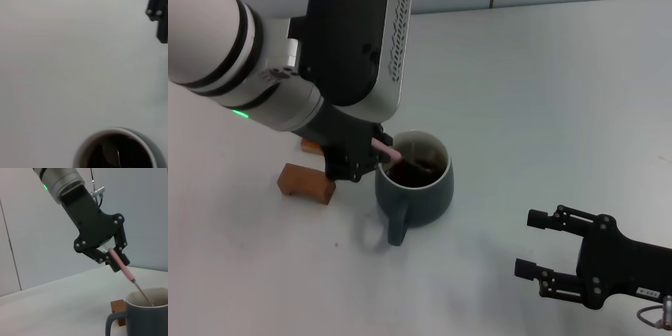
Operator: What depth does the camera see pixel (37,154) at? No need to be exact.
Robot: 363 mm
Operator: what depth is pixel (73,108) at
No need to be exact.
Robot: 367 mm
Operator: I'd like to know the distance between pixel (15,118) and pixel (19,37). No need to be exact.
Robot: 139 mm
Operator: Answer this for the image: pixel (132,15) closer to the camera than pixel (19,37)? Yes or no?
Robot: yes
Operator: Find the depth of pixel (92,2). No need to be exact.
Robot: 414 mm
Operator: Does pixel (137,57) lie beyond 240 mm of the camera? Yes or no?
Robot: yes
Operator: What's the range from the camera to pixel (15,118)? No need to be exact.
Robot: 393 mm
